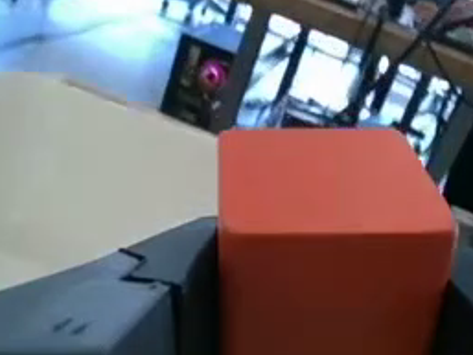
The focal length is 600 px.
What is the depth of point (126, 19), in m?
3.97
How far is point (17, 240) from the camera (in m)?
0.24
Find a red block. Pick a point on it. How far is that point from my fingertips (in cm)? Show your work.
Where the fingertips would meet: at (306, 248), depth ~ 11.0 cm
Red block: at (330, 274), depth ~ 7.9 cm
Ahead = object depth - fingertip depth = 7.9 - 11.0 = -3.1 cm
Right of the fingertips ~ 0.0 cm
Down from the fingertips ~ -0.2 cm
Straight-line distance = sqrt(ahead**2 + right**2 + down**2) = sqrt((-3.1)**2 + 0.0**2 + (-0.2)**2) = 3.1 cm
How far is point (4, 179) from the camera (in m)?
0.23
